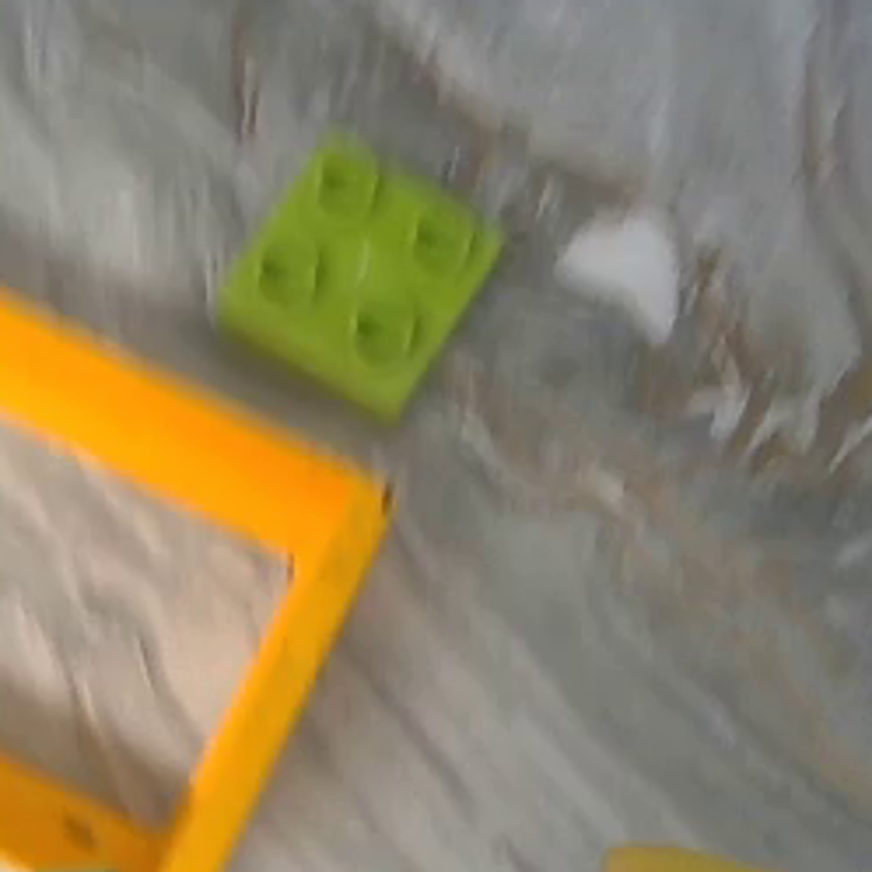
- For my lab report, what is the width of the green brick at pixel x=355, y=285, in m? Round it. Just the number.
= 0.03
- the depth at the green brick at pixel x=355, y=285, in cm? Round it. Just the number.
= 20
